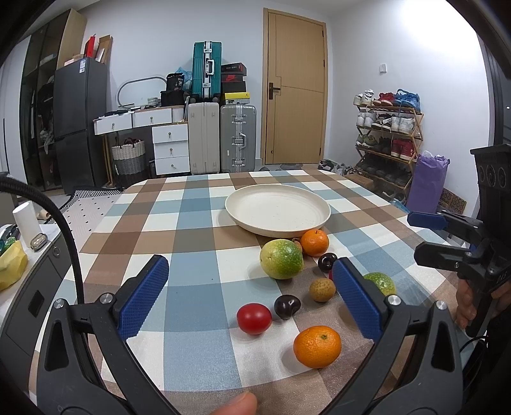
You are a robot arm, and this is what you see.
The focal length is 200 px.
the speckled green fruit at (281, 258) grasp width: 4.9 cm
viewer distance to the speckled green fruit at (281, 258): 20.4 cm
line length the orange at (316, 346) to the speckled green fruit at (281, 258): 10.5 cm
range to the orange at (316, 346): 11.4 cm
